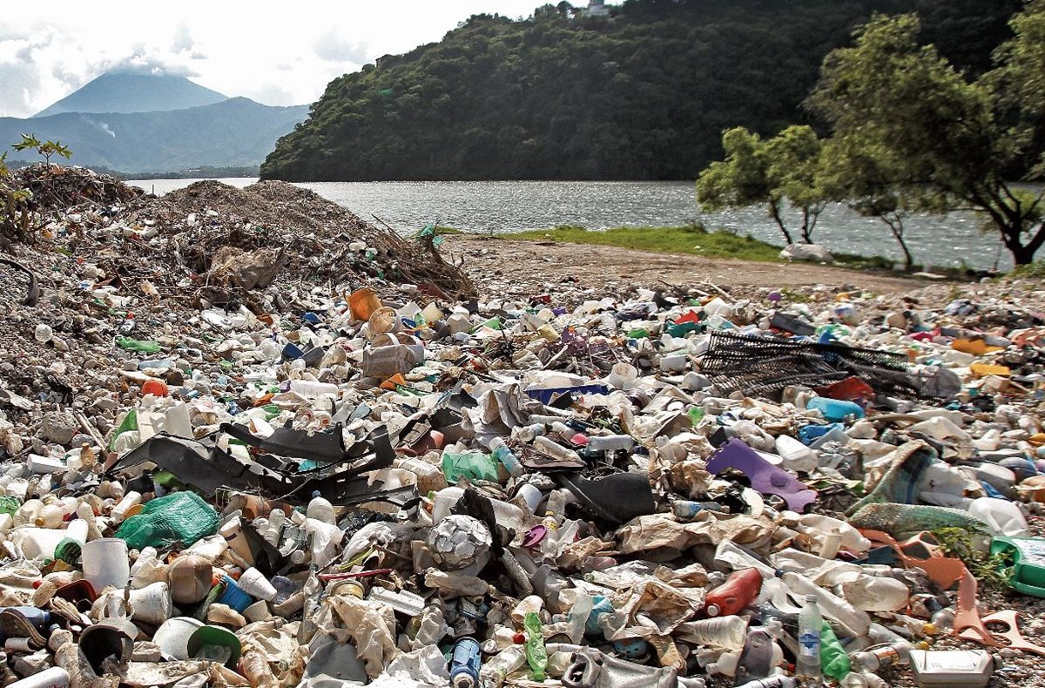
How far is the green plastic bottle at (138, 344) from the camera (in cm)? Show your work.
Opposite edges: (115, 342), (161, 349)
Actual span ≈ 38.8 cm
Apparent span = √((161 - 115)² + (349 - 342)²) = 47 px
Focal length ≈ 710 px
Distance from the camera = focal length × actual span / apparent span = 710 × 38.8 / 47 = 586.1 cm
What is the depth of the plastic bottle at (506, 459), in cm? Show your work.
Opposite edges: (491, 439), (520, 477)
Actual span ≈ 23.1 cm
Apparent span = √((520 - 491)² + (477 - 439)²) = 48 px
Distance from the camera = focal length × actual span / apparent span = 710 × 23.1 / 48 = 341.7 cm
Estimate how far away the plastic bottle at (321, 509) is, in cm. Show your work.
Opposite edges: (319, 492), (319, 521)
Actual span ≈ 12.2 cm
Apparent span = 521 - 492 = 29 px
Distance from the camera = focal length × actual span / apparent span = 710 × 12.2 / 29 = 298.7 cm
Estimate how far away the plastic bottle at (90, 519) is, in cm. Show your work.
Opposite edges: (81, 502), (96, 539)
Actual span ≈ 16.6 cm
Apparent span = √((96 - 81)² + (539 - 502)²) = 40 px
Distance from the camera = focal length × actual span / apparent span = 710 × 16.6 / 40 = 294.7 cm
